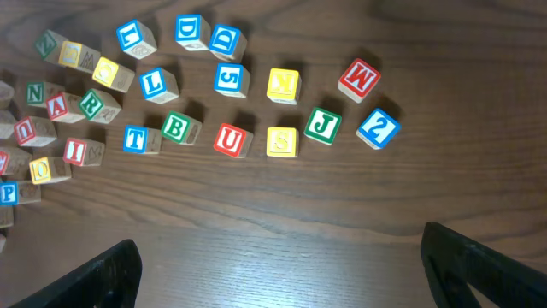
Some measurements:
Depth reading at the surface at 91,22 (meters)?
Around 0.377 m.
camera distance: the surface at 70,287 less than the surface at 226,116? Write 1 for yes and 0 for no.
1
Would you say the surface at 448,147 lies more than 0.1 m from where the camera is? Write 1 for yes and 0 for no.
1
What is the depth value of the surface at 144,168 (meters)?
Around 0.354 m.
